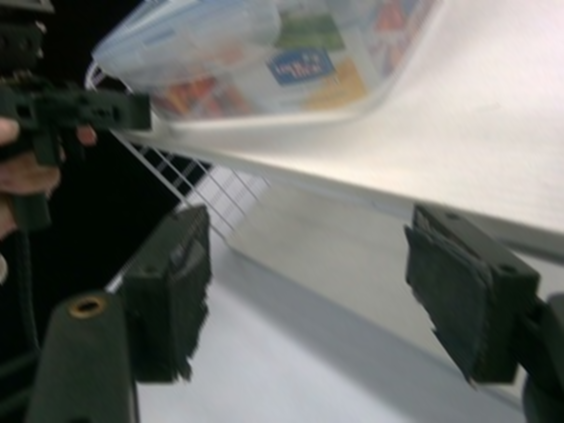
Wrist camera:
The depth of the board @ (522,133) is 127 millimetres.
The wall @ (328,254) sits 385 millimetres from the camera.
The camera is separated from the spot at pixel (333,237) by 394 millimetres.
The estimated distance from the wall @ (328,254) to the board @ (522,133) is 269 millimetres.
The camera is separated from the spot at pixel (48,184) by 305 millimetres.
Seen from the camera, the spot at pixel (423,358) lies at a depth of 289 millimetres.
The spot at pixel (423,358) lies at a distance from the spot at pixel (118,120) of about 278 millimetres.
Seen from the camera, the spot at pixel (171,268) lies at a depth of 73 millimetres.
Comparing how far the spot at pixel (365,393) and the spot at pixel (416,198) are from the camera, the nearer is the spot at pixel (416,198).
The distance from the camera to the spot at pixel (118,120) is 255 millimetres.
